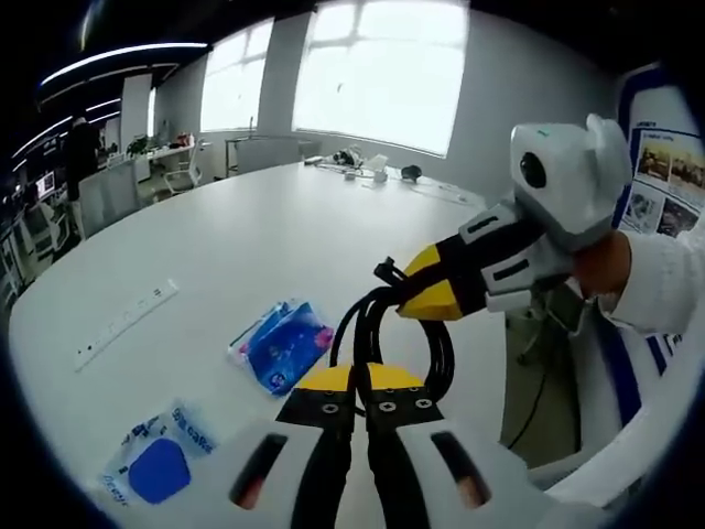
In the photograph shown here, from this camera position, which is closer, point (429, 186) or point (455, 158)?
point (429, 186)

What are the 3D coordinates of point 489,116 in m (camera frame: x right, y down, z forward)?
(1.109, -1.256, 1.473)

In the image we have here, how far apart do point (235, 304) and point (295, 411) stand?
1.111 feet

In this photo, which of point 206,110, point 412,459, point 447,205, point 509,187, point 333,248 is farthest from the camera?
point 206,110

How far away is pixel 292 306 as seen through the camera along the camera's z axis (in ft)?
1.12

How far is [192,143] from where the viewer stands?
2.39m

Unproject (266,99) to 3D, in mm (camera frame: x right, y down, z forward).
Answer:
(-1205, -2079, 2251)

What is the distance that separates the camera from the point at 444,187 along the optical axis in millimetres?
1380

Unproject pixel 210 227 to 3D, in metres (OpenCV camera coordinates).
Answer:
(-0.411, -0.097, 0.539)

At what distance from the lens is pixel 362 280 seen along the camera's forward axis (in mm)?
459

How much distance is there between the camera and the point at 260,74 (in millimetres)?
2149

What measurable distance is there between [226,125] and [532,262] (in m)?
4.05

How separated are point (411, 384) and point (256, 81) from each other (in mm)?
3622

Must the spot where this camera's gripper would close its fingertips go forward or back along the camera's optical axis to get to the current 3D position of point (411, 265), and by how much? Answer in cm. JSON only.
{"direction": "forward", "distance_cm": 5.8}

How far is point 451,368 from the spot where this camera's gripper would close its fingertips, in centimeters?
8.5

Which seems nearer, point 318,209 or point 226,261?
point 226,261

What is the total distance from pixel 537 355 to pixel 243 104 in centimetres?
431.9

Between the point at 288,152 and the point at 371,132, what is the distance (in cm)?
100.6

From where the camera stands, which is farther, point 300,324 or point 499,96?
point 499,96

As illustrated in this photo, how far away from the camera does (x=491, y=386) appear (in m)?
0.28

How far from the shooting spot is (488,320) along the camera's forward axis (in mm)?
403

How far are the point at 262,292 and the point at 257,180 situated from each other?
0.78 m

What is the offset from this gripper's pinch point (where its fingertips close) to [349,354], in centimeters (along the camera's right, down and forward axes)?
(-1.2, 7.7, 18.2)

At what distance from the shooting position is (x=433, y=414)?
2.48 inches

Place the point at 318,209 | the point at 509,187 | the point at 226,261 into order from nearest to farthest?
the point at 226,261, the point at 318,209, the point at 509,187

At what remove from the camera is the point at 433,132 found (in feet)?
5.94

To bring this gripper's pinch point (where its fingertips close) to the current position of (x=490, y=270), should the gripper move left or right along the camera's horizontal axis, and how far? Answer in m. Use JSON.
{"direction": "right", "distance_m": 0.089}
